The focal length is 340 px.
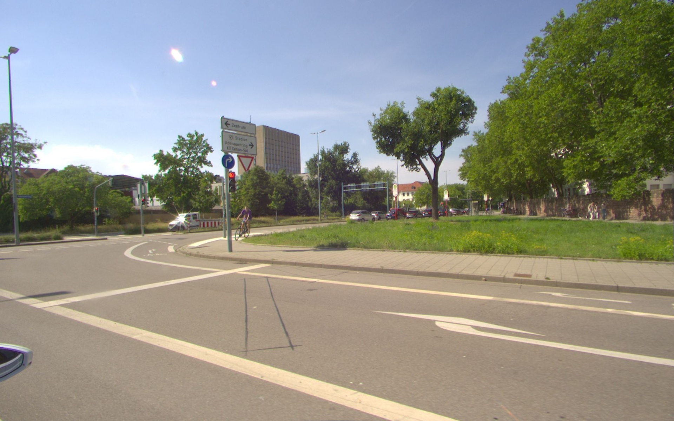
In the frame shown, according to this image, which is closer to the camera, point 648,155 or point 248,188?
point 648,155

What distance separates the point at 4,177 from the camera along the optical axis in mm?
56081

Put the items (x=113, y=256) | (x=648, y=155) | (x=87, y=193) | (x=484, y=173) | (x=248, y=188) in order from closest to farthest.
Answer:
1. (x=113, y=256)
2. (x=648, y=155)
3. (x=87, y=193)
4. (x=484, y=173)
5. (x=248, y=188)

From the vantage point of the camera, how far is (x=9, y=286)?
26.5 feet

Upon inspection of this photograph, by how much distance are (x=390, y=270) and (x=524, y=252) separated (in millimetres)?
4395

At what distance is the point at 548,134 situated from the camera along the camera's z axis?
31936mm

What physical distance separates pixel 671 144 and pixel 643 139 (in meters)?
4.17

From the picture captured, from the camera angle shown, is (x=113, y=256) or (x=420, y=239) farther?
(x=113, y=256)

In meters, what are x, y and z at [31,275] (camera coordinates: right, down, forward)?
(-8.55, 1.58, 9.62)

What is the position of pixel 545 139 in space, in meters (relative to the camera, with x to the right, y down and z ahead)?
(19.31, -6.90, 32.01)

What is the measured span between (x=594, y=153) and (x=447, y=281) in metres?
30.2

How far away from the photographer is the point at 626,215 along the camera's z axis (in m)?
29.4

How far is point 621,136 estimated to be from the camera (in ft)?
77.4

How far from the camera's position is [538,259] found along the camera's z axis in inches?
382

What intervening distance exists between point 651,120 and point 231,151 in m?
24.9

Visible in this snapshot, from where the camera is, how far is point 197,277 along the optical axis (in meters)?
9.04

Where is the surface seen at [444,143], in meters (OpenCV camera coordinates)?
(8.75, -5.75, 28.18)

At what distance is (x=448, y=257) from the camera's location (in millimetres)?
10663

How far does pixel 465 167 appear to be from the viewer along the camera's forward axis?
64286 mm

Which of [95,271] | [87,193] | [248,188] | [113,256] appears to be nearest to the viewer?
[95,271]

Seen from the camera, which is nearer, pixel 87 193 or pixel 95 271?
pixel 95 271

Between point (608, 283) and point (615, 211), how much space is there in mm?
30780

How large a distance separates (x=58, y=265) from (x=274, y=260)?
743cm
